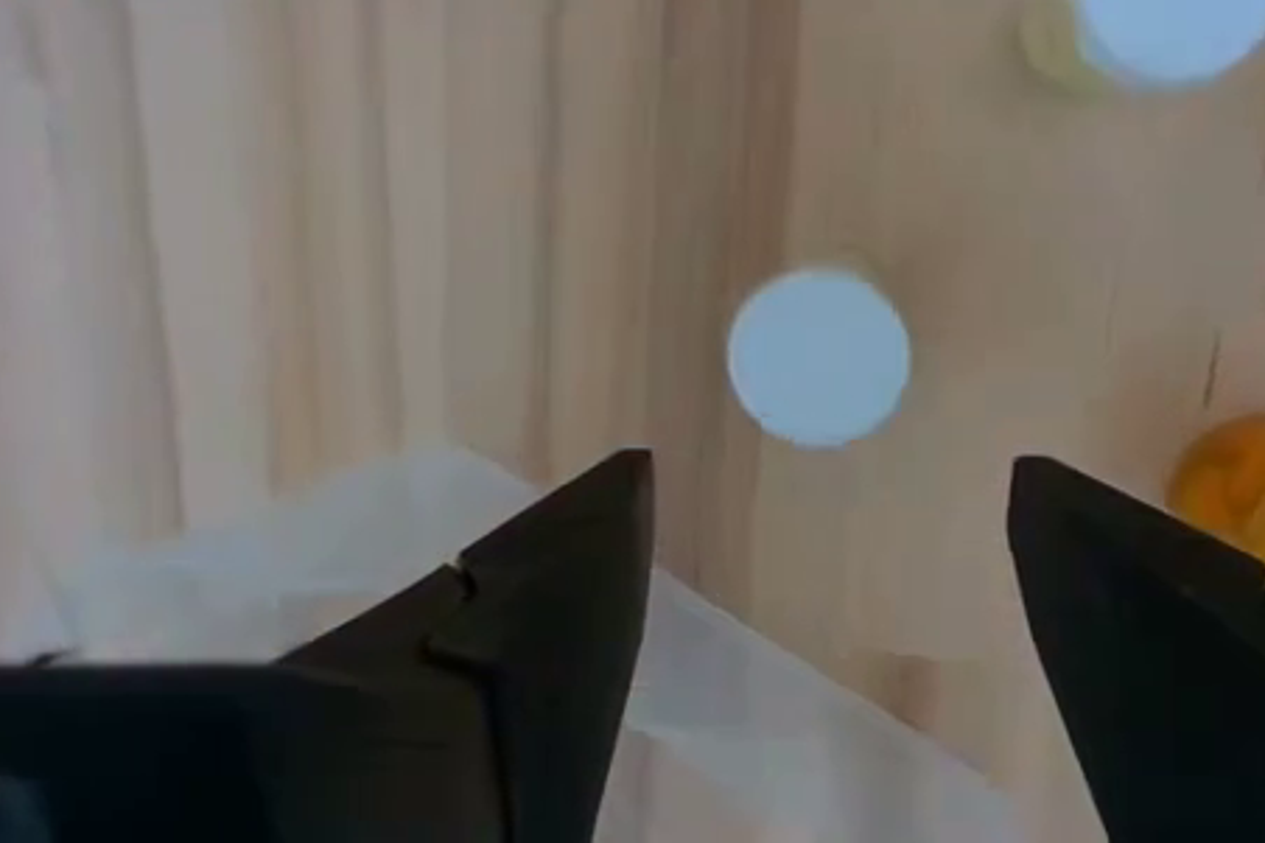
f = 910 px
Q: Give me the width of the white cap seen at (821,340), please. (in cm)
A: About 2.6 centimeters
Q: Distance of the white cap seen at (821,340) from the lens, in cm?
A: About 13.1 centimeters
